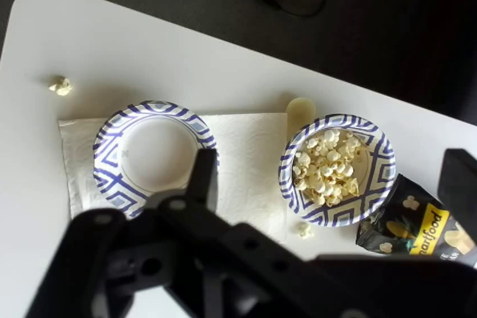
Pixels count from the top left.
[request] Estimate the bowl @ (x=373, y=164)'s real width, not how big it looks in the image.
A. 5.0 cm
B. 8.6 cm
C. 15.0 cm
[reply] C.
